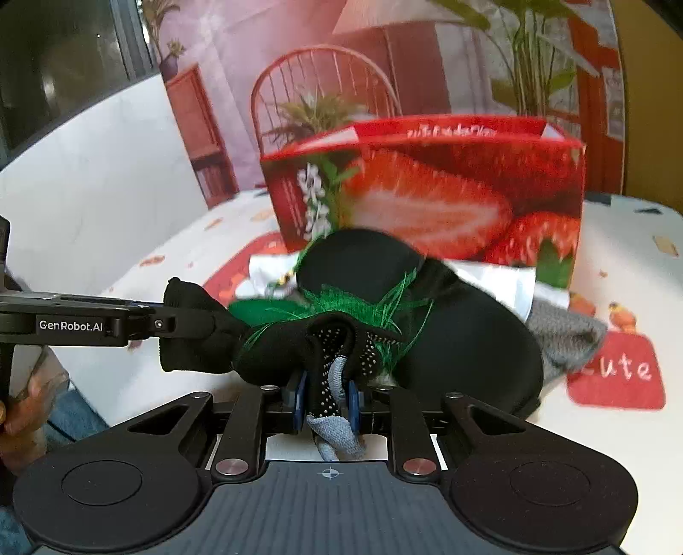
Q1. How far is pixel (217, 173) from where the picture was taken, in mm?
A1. 964

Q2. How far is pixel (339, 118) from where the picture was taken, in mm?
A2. 682

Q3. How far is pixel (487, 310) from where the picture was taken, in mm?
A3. 199

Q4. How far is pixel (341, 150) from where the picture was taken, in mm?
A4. 264

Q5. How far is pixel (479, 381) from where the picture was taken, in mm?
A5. 179

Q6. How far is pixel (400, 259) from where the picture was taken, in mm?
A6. 258

